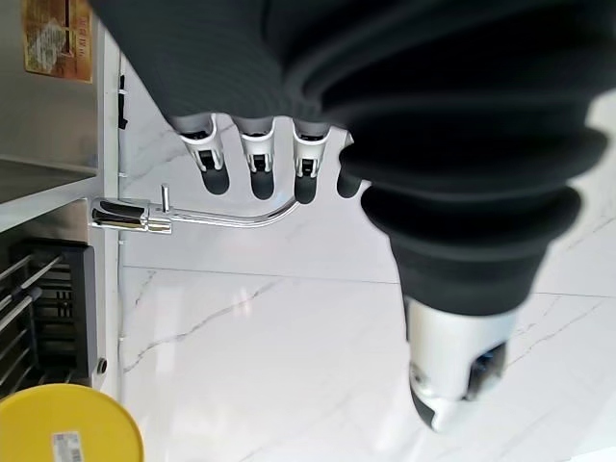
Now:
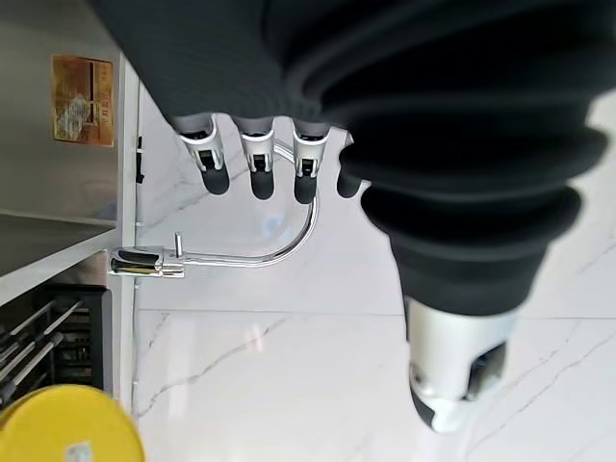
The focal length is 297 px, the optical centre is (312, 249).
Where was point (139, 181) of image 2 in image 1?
[121, 126]
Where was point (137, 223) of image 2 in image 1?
[120, 174]
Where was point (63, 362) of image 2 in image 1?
[43, 318]
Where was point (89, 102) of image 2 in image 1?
[64, 28]
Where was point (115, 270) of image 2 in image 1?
[97, 223]
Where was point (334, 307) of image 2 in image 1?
[325, 273]
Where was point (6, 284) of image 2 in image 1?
out of view
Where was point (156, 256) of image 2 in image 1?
[141, 209]
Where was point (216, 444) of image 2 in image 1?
[203, 399]
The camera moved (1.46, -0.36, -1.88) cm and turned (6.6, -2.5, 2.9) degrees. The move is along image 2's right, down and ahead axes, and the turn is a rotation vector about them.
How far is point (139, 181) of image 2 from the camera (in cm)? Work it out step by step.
In image 1: (121, 126)
Lens distortion: small
Corrected for the turn = (121, 126) rotated by (-6.6, 2.5, -2.9) degrees = (141, 176)
Shift in y = 176 - 181 = -5 px, too small to triangulate
Estimated depth ≈ 53.4 cm
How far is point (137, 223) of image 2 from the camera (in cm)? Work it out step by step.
In image 1: (120, 174)
Lens distortion: small
Corrected for the turn = (120, 174) rotated by (-6.6, 2.5, -2.9) degrees = (139, 220)
Shift in y = 220 - 223 = -3 px, too small to triangulate
Estimated depth ≈ 55.2 cm
